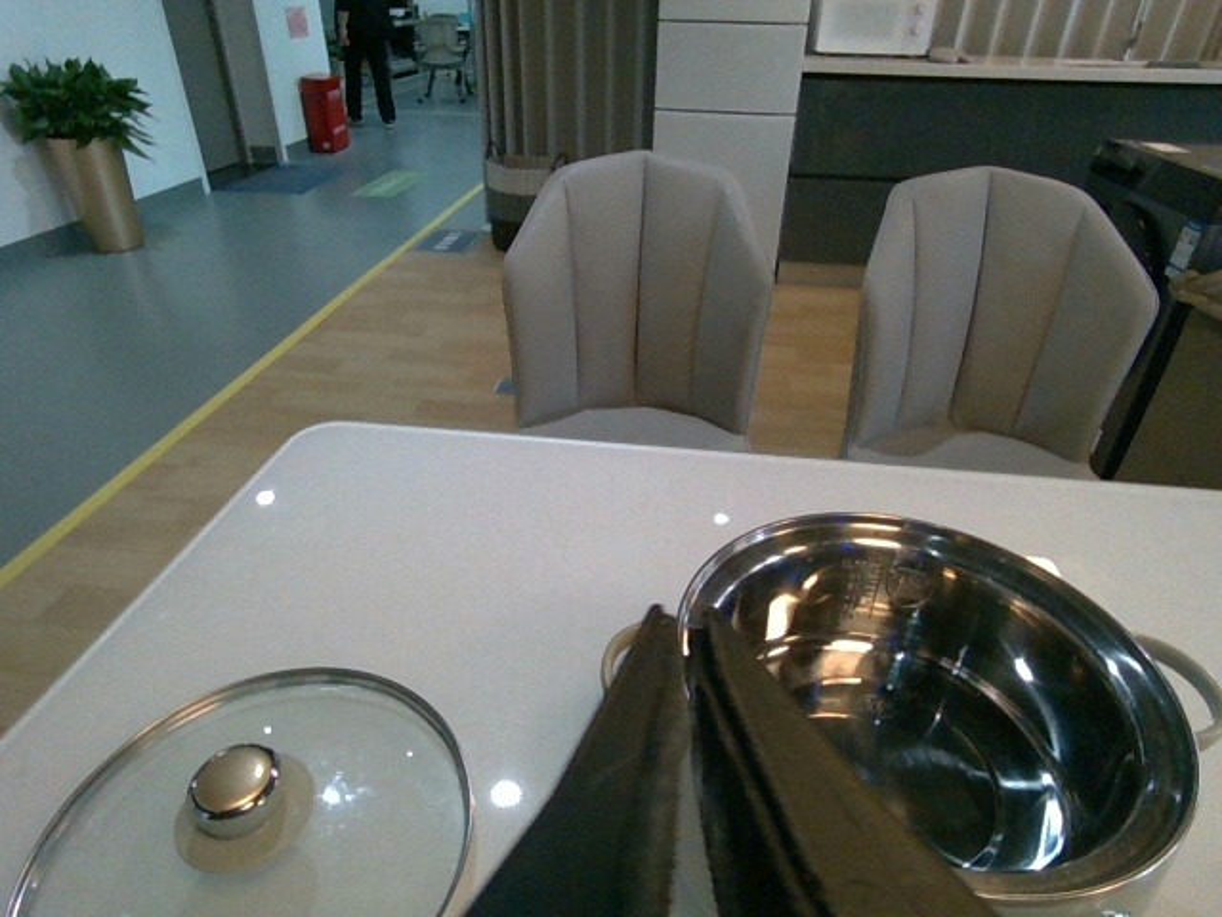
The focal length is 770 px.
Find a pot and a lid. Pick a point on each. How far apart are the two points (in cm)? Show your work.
Pot: pixel (995, 705), depth ≈ 43.9 cm
Lid: pixel (302, 791), depth ≈ 42.7 cm
Difference across the image ≈ 39.9 cm
Depth difference = 43.9 - 42.7 = 1.2 cm
Distance = √(difference across the image² + depth difference²) = √(39.9² + 1.2²) = 39.9 cm
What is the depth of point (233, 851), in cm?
39.3
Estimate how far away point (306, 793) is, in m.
0.427
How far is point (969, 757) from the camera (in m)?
0.443
